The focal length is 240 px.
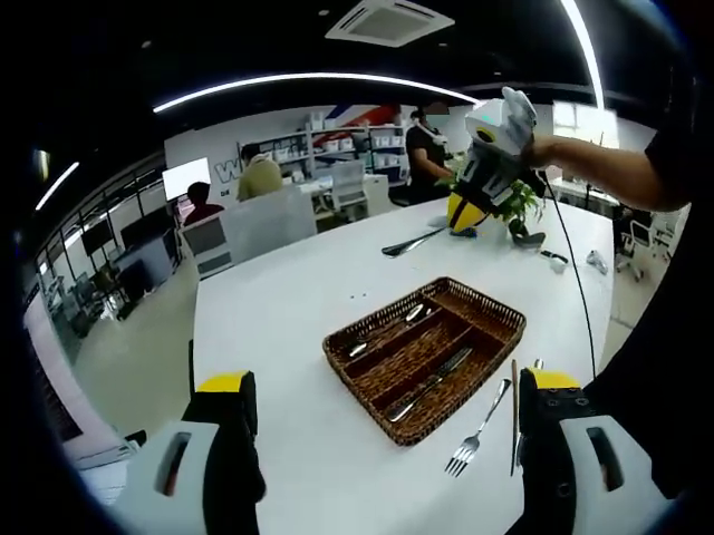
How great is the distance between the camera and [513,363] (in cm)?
37.8

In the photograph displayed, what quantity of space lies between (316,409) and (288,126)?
5.338m

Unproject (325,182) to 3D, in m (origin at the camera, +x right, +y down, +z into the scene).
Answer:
(-0.721, -1.219, 2.874)

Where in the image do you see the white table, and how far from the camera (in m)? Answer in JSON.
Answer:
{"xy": [279, 301], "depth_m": 0.643}

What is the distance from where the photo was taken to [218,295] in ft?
2.301

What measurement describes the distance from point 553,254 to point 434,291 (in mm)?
542

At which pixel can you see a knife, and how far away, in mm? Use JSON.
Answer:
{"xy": [430, 382], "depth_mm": 373}

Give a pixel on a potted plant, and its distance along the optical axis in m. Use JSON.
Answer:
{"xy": [520, 206], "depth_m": 0.669}

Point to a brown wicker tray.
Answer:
[336,350]

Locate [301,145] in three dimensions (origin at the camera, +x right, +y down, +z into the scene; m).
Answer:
(-1.691, -2.797, 4.336)

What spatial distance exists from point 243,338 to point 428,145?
1560mm

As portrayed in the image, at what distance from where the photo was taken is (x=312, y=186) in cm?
290.8

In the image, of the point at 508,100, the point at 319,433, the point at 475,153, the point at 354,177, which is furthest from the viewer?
the point at 354,177

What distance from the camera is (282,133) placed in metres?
4.030

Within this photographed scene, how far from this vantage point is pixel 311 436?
29.9 centimetres

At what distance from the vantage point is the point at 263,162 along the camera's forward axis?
1832 millimetres

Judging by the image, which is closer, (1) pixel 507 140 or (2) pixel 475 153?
(1) pixel 507 140

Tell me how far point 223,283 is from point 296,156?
14.849ft

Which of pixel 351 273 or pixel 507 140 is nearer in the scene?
pixel 507 140

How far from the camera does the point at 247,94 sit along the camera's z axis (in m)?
2.790

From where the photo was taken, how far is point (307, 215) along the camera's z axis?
112.4cm

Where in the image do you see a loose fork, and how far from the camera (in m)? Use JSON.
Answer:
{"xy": [480, 429], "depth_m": 0.282}
